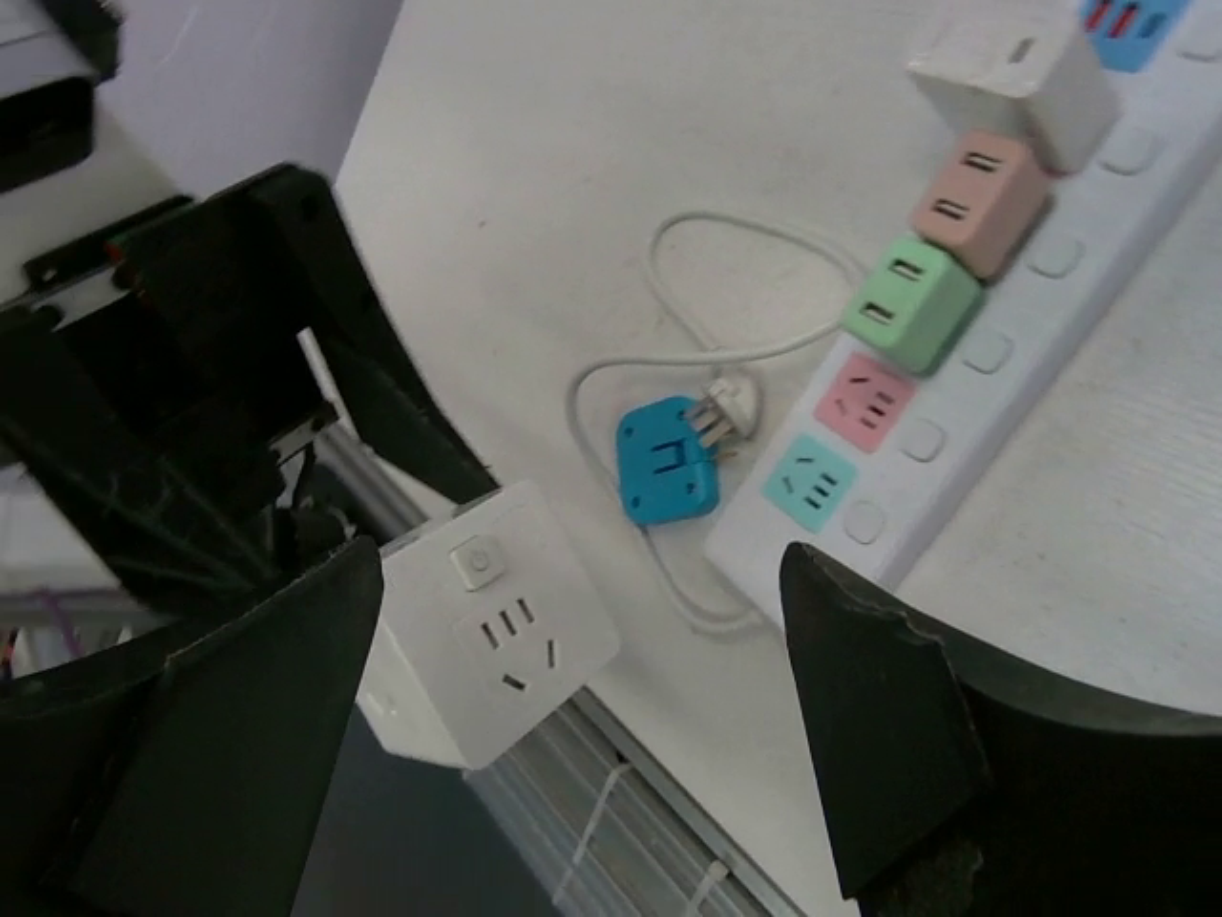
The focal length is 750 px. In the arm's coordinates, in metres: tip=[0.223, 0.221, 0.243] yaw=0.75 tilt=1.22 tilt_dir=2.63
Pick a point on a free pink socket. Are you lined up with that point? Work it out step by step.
Free pink socket: at (867, 396)
Spot straight below the gripper: (938, 599)
Offset right in the image ≈ -0.012 m
Offset up in the image ≈ 0.085 m
Image right, in the arm's axes = (cos(yaw), sin(yaw)) = (cos(0.75), sin(0.75)) = (0.732, 0.682)
Image up, in the arm's axes = (-sin(yaw), cos(yaw)) = (-0.682, 0.732)
Move = offset right × image right + offset up × image up = -0.012 × (0.732, 0.682) + 0.085 × (-0.682, 0.732) = (-0.067, 0.054) m
New position = tip + move = (0.223, 0.221) + (-0.067, 0.054) = (0.156, 0.275) m
Length of the move = √((-0.067)² + 0.054²) = 0.086 m
Lined up (within 0.02 m)? 0.086 ≥ 0.02, so no
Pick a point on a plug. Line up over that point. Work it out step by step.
Plug: at (986, 199)
Spot straight below the gripper: (938, 599)
Offset right in the image ≈ 0.051 m
Offset up in the image ≈ 0.130 m
Image right, in the arm's axes = (cos(yaw), sin(yaw)) = (cos(0.75), sin(0.75)) = (0.732, 0.682)
Image up, in the arm's axes = (-sin(yaw), cos(yaw)) = (-0.682, 0.732)
Move = offset right × image right + offset up × image up = 0.051 × (0.732, 0.682) + 0.130 × (-0.682, 0.732) = (-0.051, 0.130) m
New position = tip + move = (0.223, 0.221) + (-0.051, 0.130) = (0.172, 0.351) m
Length of the move = √((-0.051)² + 0.130²) = 0.140 m
Already lined up (within 0.02 m)? 0.140 ≥ 0.02, so no
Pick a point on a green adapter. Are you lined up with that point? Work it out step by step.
Green adapter: at (919, 300)
Spot straight below the gripper: (938, 599)
Offset right in the image ≈ 0.025 m, ignoring height (the point only appears left of the landing spot because of the viewpoint)
Offset up in the image ≈ 0.101 m
Image right, in the arm's axes = (cos(yaw), sin(yaw)) = (cos(0.75), sin(0.75)) = (0.732, 0.682)
Image up, in the arm's axes = (-sin(yaw), cos(yaw)) = (-0.682, 0.732)
Move = offset right × image right + offset up × image up = 0.025 × (0.732, 0.682) + 0.101 × (-0.682, 0.732) = (-0.051, 0.091) m
New position = tip + move = (0.223, 0.221) + (-0.051, 0.091) = (0.172, 0.312) m
Length of the move = √((-0.051)² + 0.091²) = 0.104 m
Lined up (within 0.02 m)? 0.104 ≥ 0.02, so no
